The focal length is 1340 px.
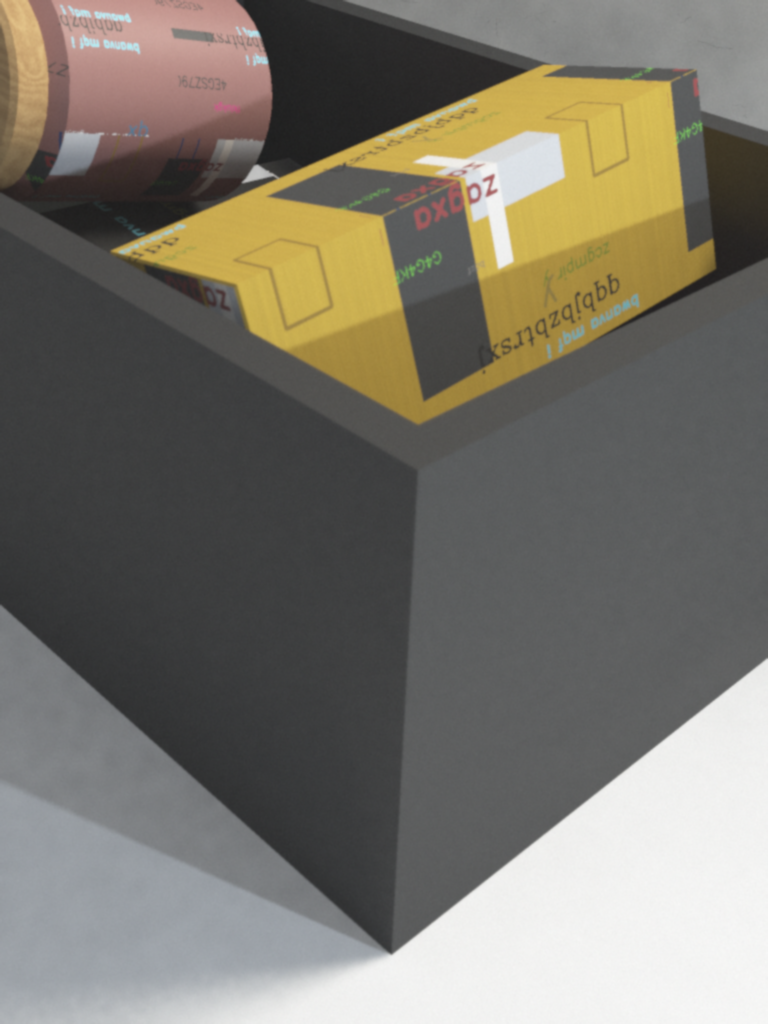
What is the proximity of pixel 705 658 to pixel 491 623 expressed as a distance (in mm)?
144

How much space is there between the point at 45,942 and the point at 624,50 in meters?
0.56

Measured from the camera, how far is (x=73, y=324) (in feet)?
1.27

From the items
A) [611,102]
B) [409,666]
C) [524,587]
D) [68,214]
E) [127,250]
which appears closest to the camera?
[409,666]

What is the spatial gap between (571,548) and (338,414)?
3.30 inches

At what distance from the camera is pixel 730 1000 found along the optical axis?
384 millimetres

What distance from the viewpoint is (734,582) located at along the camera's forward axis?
453mm

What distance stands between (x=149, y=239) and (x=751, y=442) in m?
0.20

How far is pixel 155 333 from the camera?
35.7 centimetres

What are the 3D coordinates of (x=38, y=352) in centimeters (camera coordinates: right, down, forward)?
(-10.6, -4.9, 41.2)

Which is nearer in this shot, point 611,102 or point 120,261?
point 120,261

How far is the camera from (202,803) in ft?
1.44

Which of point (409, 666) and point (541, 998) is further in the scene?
point (541, 998)

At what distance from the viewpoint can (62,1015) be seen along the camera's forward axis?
1.225ft

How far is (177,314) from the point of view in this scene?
35.5cm

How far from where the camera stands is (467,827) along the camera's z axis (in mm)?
391

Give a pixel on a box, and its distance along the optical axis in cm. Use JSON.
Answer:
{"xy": [463, 236], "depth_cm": 40.8}

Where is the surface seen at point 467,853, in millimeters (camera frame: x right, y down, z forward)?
(25, 102, 399)
